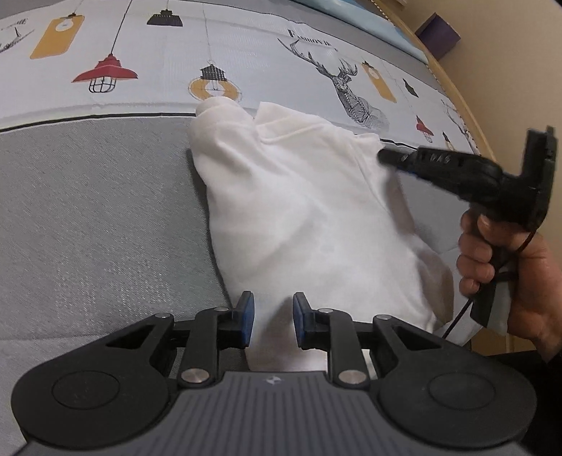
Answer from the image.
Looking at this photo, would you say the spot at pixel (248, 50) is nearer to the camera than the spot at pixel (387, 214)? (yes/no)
no

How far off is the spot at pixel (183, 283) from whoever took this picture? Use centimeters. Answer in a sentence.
The distance between the camera and the spot at pixel (183, 283) comes out to 20 cm.

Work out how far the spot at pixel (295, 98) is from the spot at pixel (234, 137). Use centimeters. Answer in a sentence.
A string stretched from the spot at pixel (295, 98) to the spot at pixel (234, 137) would measure 19 cm.

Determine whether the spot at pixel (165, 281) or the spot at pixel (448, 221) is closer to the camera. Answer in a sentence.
Depth-wise, of the spot at pixel (165, 281) and the spot at pixel (448, 221), the nearer is the spot at pixel (165, 281).

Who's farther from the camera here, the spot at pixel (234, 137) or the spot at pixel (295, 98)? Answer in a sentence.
Comparing the spot at pixel (295, 98) and the spot at pixel (234, 137), the more distant object is the spot at pixel (295, 98).

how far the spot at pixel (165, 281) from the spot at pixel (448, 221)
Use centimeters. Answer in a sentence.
The segment joining the spot at pixel (165, 281) and the spot at pixel (448, 221) has a length of 47 cm.

